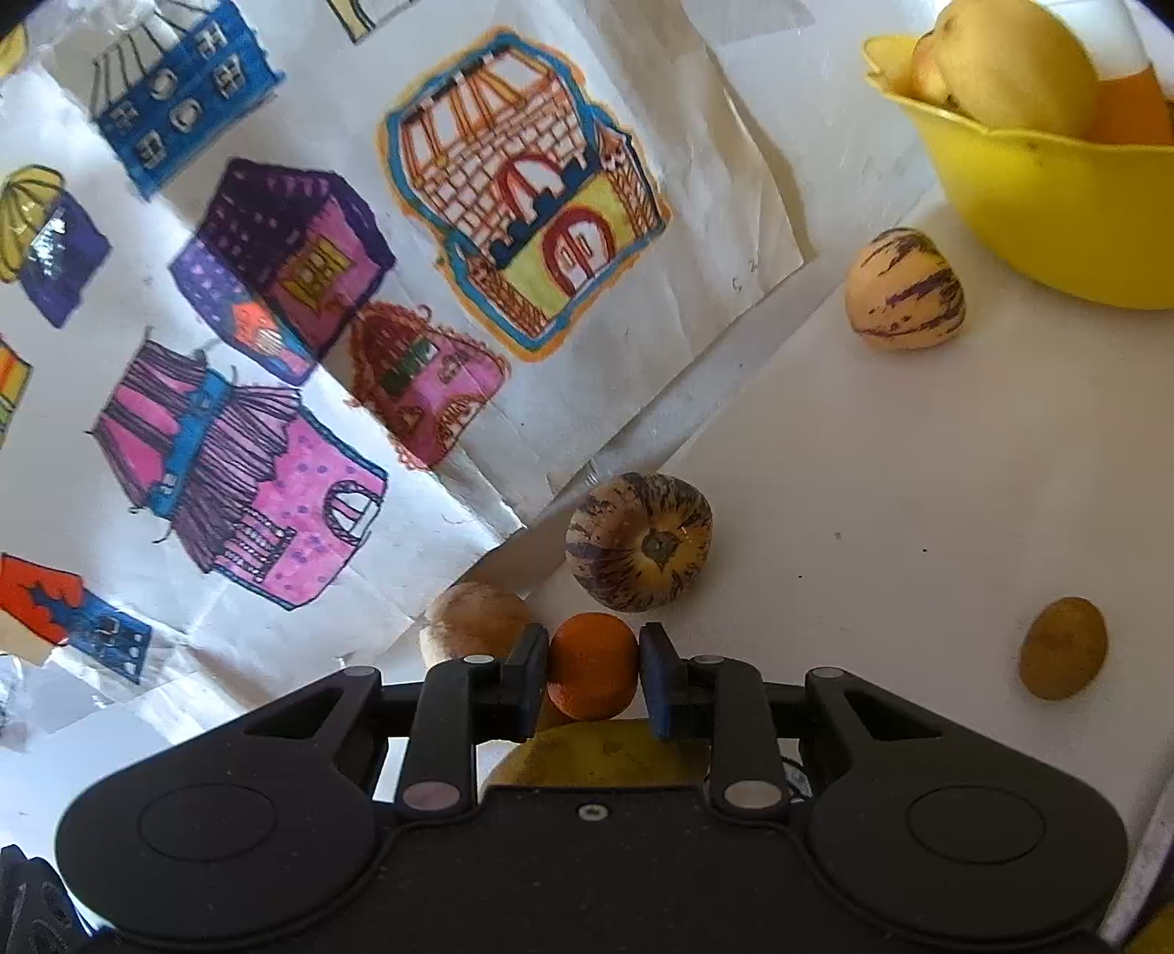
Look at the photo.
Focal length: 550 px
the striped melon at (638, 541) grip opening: 5 cm
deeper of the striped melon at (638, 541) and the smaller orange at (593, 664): the striped melon
